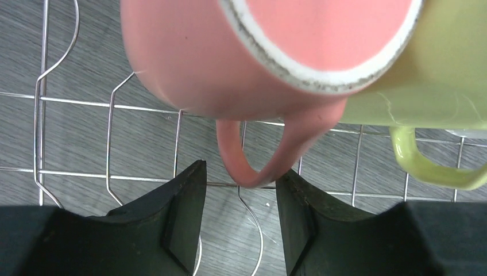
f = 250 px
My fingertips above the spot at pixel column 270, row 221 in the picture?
yes

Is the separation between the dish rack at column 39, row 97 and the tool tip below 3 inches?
no

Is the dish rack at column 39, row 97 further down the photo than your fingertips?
no

